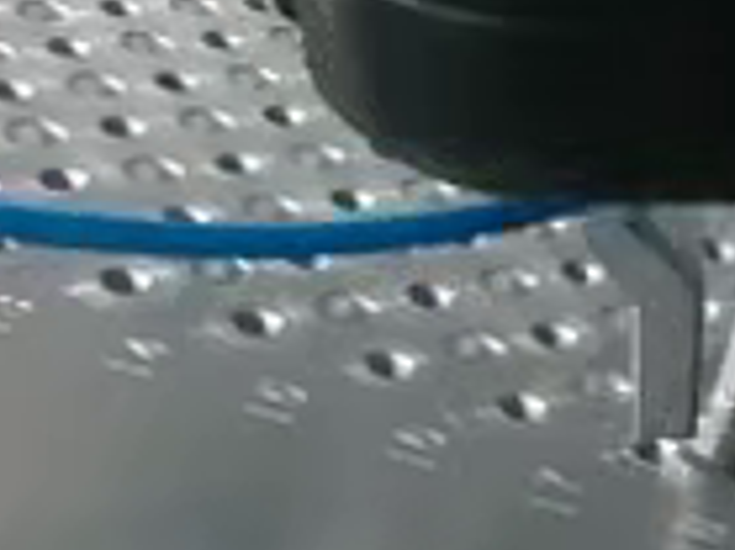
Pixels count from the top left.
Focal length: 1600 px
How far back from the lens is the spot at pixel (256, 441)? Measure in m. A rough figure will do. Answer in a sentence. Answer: The range from the camera to the spot at pixel (256, 441) is 0.22 m.
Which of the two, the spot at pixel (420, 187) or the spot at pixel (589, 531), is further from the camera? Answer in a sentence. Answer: Out of the spot at pixel (420, 187) and the spot at pixel (589, 531), the one further from the camera is the spot at pixel (420, 187).
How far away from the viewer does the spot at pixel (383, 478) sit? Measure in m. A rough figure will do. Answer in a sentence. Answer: Along the camera's viewing axis, the spot at pixel (383, 478) is 0.22 m out.
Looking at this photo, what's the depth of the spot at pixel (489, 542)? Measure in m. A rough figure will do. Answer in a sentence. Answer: The depth of the spot at pixel (489, 542) is 0.21 m.
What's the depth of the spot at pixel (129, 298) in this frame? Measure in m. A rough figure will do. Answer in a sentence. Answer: The spot at pixel (129, 298) is at a depth of 0.24 m.
